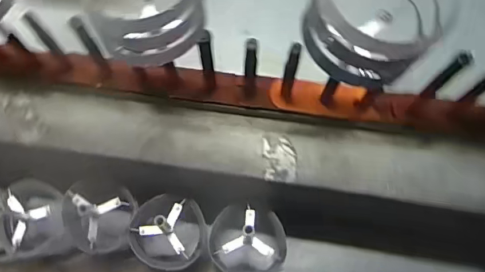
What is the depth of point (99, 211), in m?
0.674
